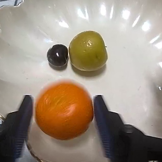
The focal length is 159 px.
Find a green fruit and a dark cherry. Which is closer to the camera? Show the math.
Green fruit: pixel (88, 50), depth ≈ 17.0 cm
Dark cherry: pixel (57, 55), depth ≈ 19.2 cm
Comparison: 17.0 < 19.2
Answer: green fruit
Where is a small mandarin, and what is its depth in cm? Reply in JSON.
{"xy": [64, 110], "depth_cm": 8.9}
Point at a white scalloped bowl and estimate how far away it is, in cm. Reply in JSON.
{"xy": [132, 4], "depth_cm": 23.8}
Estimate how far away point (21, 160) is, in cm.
14.6
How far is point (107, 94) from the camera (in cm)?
18.4
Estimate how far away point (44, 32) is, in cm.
23.3
